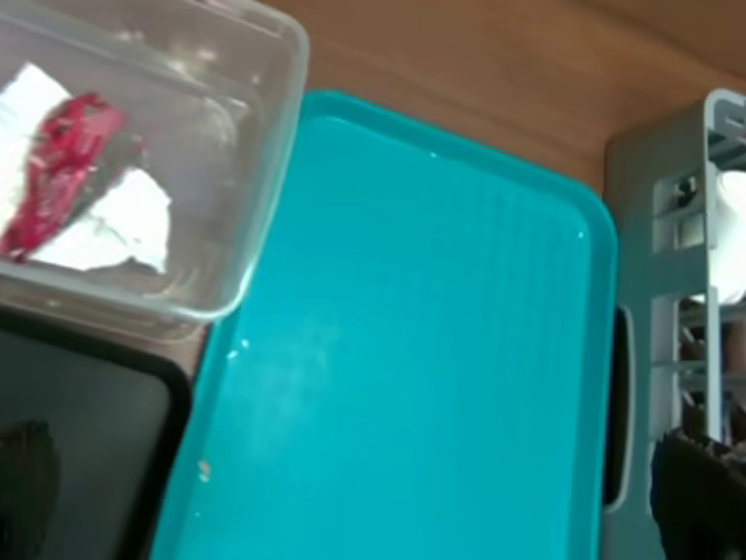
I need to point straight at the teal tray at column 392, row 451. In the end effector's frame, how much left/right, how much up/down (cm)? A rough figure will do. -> Right: 2 cm, down: 25 cm.
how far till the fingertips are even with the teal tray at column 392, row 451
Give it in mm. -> 246 mm.
